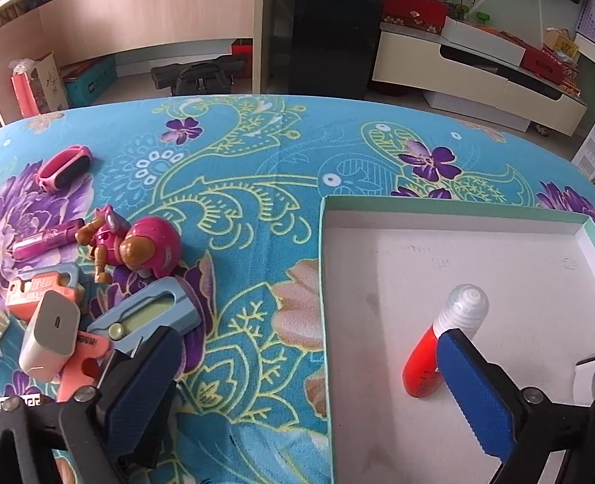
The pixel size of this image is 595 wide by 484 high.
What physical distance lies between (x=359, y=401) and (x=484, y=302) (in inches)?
3.44

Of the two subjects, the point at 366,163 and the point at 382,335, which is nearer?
the point at 382,335

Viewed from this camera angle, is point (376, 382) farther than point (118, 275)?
No

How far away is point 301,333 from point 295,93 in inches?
46.58

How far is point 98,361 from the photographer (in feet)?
0.455

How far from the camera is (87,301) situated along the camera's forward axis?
0.574ft

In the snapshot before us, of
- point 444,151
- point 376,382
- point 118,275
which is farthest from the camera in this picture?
point 444,151

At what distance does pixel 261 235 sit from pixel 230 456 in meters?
0.147

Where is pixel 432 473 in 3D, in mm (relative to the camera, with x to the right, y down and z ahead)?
(73, 128, 120)

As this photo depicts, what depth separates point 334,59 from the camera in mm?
1035

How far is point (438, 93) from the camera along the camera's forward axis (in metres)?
1.188

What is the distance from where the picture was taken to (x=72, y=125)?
300mm

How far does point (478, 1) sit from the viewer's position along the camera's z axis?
0.991 m

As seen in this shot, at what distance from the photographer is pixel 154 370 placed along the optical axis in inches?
3.41

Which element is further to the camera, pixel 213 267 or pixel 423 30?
pixel 423 30

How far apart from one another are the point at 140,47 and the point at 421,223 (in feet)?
4.936

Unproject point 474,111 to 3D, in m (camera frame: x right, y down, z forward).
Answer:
(0.869, -0.644, 1.231)

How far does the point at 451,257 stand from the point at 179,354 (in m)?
0.194

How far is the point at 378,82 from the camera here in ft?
3.955

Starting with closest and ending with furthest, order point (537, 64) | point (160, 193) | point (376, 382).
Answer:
point (376, 382) < point (160, 193) < point (537, 64)

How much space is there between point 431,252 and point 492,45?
138.8cm

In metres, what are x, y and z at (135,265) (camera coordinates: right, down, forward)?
(-0.098, 0.015, 0.167)

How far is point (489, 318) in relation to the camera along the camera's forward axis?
0.179 metres
